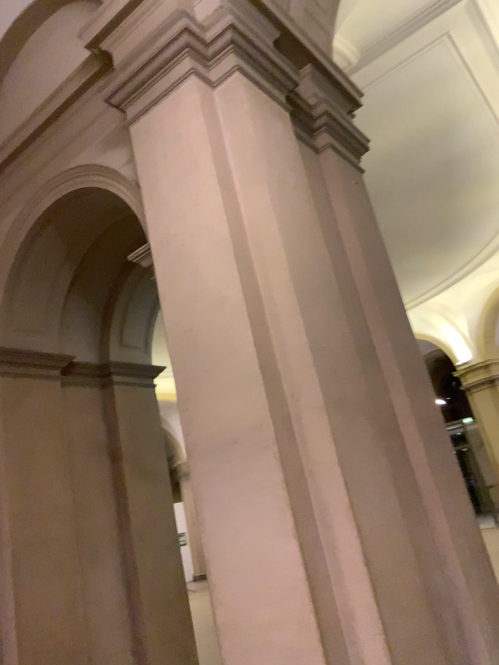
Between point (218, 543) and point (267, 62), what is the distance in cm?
275

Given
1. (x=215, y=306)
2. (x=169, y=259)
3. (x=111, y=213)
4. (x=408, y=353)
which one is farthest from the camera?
(x=111, y=213)

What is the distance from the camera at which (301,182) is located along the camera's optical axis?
10.8 ft

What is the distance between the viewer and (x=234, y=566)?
245cm

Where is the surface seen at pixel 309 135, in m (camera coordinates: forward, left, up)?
(3.87, -0.42, 1.33)

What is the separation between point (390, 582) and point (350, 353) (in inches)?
43.5

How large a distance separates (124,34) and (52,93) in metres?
0.99

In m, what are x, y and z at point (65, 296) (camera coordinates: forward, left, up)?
(4.82, 1.59, 0.25)

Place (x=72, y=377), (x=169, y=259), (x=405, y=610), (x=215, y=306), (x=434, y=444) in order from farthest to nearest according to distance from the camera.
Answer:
1. (x=72, y=377)
2. (x=434, y=444)
3. (x=169, y=259)
4. (x=215, y=306)
5. (x=405, y=610)

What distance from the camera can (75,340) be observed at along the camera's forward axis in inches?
195

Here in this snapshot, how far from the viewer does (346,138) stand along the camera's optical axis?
427 cm

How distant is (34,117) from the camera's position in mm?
4320

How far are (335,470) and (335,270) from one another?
55.0 inches

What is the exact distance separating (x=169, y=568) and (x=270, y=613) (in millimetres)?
2752

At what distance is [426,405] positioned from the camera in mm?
3545

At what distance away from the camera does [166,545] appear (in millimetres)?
4836

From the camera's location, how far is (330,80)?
4418mm

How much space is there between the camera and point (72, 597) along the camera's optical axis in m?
4.02

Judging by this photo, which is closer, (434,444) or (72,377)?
(434,444)

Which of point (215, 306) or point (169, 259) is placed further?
point (169, 259)

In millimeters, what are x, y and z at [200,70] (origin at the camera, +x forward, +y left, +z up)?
(3148, 273, 1448)

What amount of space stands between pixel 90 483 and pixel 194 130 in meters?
3.01

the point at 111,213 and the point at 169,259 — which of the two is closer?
the point at 169,259
